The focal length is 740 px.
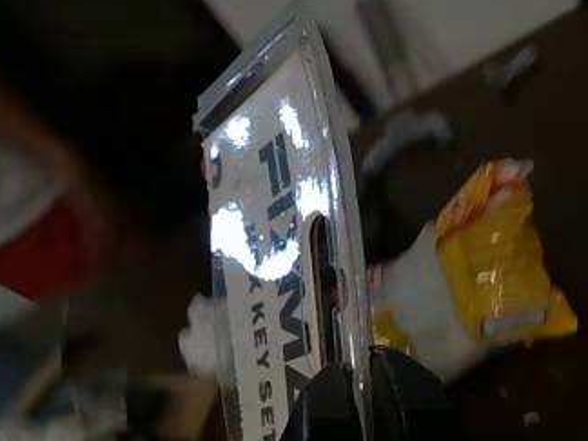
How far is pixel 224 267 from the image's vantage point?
16.0cm

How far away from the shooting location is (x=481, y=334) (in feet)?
0.967

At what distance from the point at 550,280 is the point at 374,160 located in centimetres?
21.0

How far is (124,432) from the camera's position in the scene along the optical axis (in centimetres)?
40.3

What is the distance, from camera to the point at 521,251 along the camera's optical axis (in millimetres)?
302

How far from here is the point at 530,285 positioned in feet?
0.976

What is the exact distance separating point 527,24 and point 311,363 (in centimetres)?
55.0

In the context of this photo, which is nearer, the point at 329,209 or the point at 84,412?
the point at 329,209

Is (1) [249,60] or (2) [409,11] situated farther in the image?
(2) [409,11]

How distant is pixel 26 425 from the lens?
0.407m

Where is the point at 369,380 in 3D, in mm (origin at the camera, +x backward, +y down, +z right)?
(-101, 22, 10)

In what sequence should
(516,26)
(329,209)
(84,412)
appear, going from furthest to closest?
(516,26) > (84,412) > (329,209)

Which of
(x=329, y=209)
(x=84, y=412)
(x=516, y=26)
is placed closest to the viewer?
(x=329, y=209)

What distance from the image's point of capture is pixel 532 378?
28.7 centimetres

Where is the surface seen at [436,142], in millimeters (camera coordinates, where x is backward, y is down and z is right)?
(-489, -52, 94)

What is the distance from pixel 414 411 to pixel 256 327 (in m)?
0.065

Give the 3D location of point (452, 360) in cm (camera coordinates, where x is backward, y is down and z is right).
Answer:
(-29.7, 5.7, 6.5)

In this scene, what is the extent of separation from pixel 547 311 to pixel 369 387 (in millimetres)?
220

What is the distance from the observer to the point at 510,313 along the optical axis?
0.964 feet

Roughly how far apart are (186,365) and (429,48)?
379 millimetres

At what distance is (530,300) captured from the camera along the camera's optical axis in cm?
29.6

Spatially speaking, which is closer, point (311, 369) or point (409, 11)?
point (311, 369)

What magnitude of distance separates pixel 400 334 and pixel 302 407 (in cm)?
21.9
